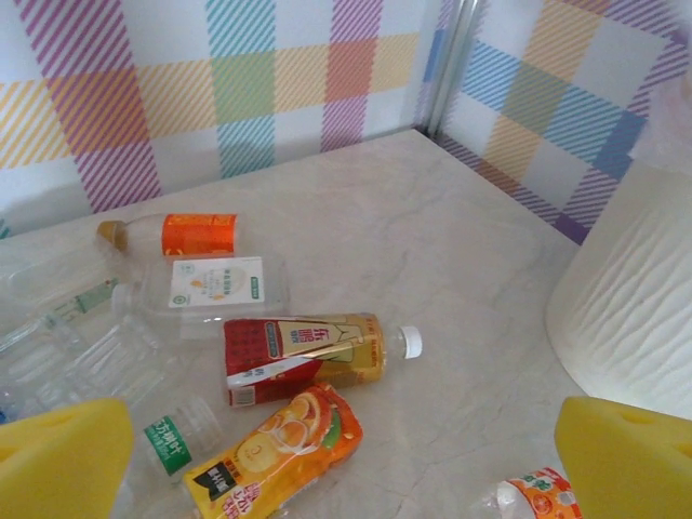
From the camera's view, if a tape measure were pulled out from the gripper to reach the orange juice bottle at (276, 446), which way would it extend, right or left?
A) right
B) left
B) left

After a quarter turn clockwise of the image, which of the red-and-gold bottle at (305, 358) or the orange juice bottle at (276, 446) lies closer to the right edge?
A) the orange juice bottle
B) the red-and-gold bottle
B) the red-and-gold bottle

